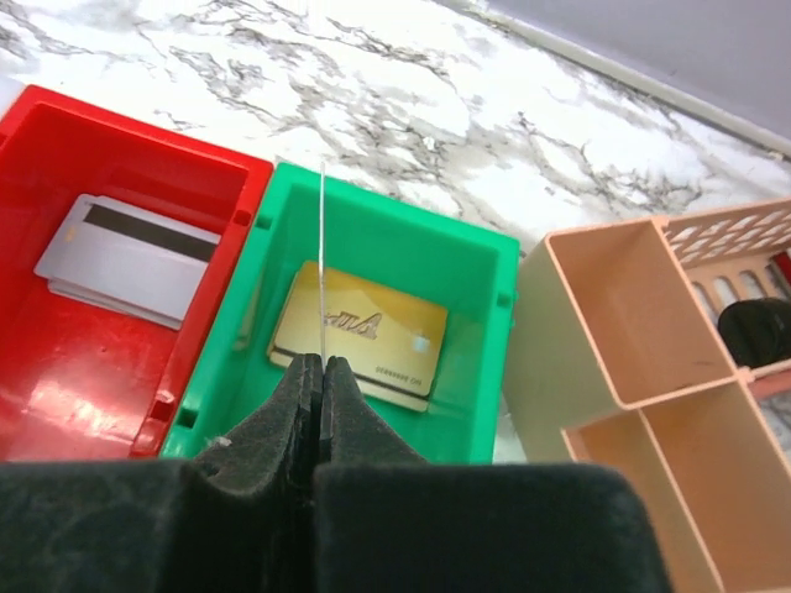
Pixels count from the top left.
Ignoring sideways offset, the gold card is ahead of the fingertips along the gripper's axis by 9.5 centimeters.
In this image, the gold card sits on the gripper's right.
